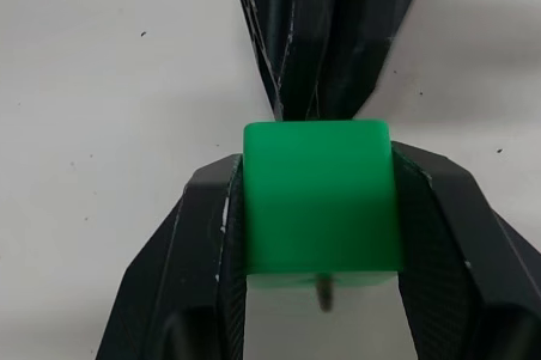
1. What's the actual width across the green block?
around 26 mm
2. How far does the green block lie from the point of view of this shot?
around 82 mm
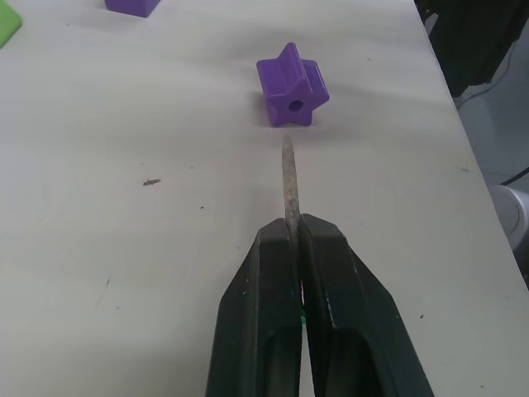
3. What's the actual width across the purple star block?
around 31 mm
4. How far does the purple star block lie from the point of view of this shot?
around 153 mm
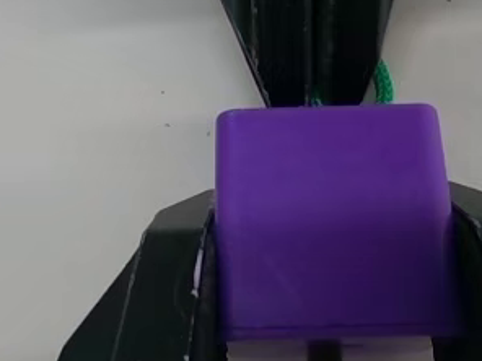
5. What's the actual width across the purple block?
around 29 mm
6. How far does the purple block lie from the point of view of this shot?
around 78 mm
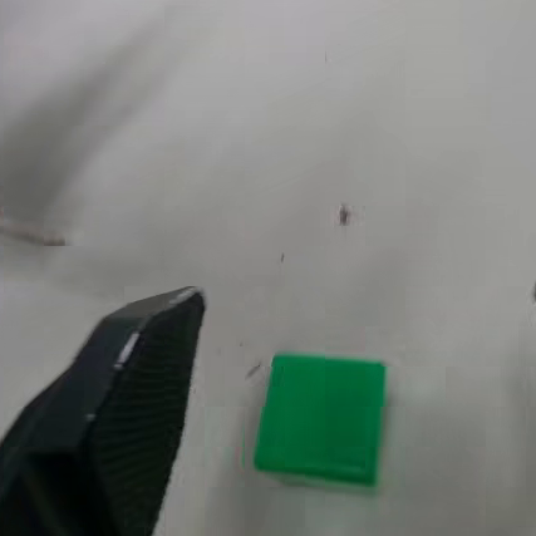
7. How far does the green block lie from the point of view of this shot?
around 116 mm
